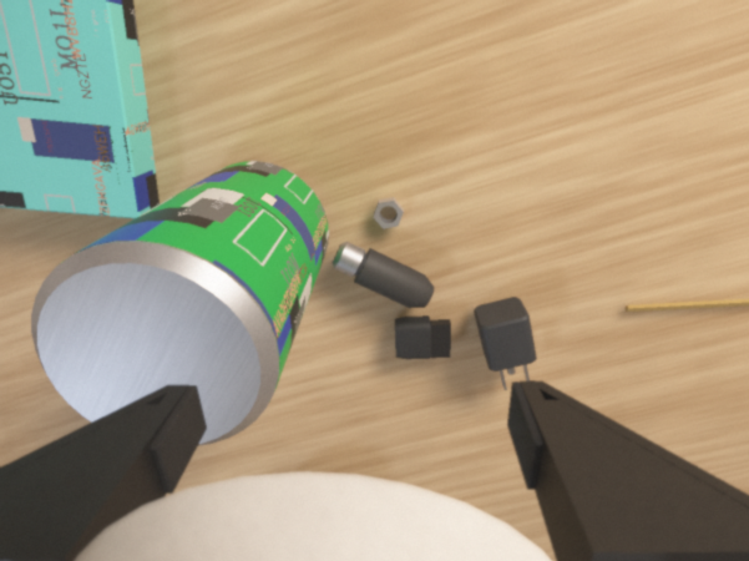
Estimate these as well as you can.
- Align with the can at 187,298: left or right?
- Left.
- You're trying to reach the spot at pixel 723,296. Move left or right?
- Right.
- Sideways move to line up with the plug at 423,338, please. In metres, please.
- Right: 0.023m.
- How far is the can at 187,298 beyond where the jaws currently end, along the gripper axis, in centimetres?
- 2.0cm.
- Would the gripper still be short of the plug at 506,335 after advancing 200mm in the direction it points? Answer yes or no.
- No.
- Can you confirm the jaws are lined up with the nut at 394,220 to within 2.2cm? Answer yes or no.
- Yes.
